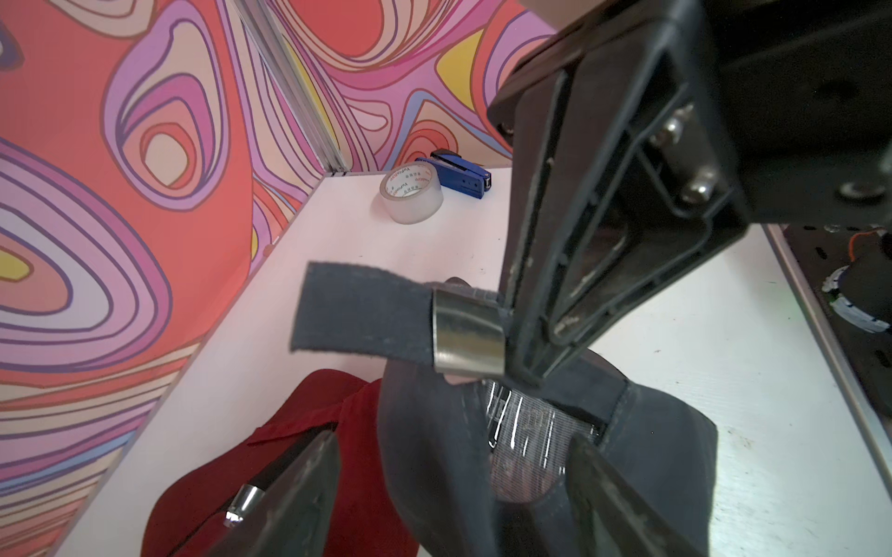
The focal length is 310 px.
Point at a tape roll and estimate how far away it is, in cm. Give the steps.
Location: (410, 184)
Opposite edges: (384, 204), (439, 182)
Apparent span = √((439 - 384)² + (204 - 182)²) = 59 px
Physical span ≈ 9.4 cm
Depth = focal length × physical span / apparent span = 310 × 9.4 / 59 = 49.4 cm
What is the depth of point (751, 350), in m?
0.291
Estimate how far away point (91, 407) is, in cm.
37.3
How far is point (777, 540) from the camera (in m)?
0.217
